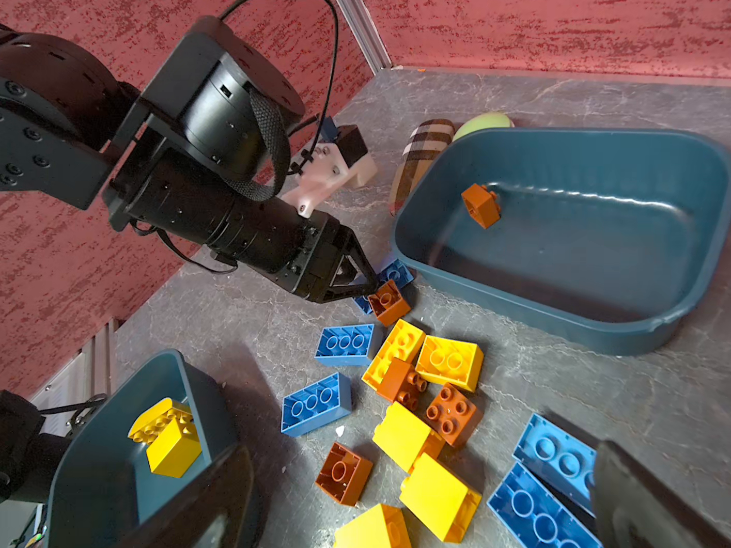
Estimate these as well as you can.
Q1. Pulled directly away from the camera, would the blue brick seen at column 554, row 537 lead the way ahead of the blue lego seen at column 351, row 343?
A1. no

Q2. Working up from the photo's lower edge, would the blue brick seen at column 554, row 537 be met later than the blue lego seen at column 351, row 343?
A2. no

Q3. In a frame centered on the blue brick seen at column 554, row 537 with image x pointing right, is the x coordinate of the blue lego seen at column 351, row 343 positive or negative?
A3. negative

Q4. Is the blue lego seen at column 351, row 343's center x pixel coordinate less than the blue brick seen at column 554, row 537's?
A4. yes

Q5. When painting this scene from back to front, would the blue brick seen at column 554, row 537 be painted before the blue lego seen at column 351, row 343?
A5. no

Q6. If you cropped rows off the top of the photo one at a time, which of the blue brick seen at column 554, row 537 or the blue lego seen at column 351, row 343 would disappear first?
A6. the blue lego

